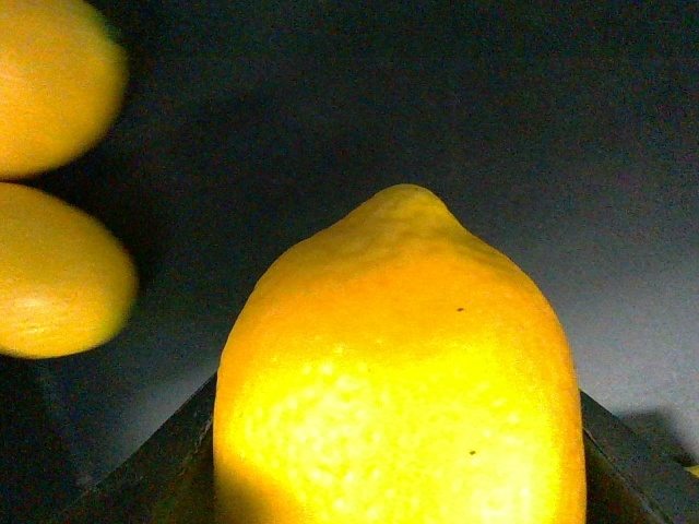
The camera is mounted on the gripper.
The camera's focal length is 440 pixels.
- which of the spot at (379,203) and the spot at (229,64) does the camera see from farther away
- The spot at (229,64)
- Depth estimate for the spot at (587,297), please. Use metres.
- Roughly 0.17 m
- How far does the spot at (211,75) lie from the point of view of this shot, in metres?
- Roughly 0.19 m
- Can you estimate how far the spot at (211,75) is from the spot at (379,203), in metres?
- Roughly 0.14 m
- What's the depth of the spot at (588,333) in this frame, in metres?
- Roughly 0.17 m
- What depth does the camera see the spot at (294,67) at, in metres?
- Roughly 0.19 m
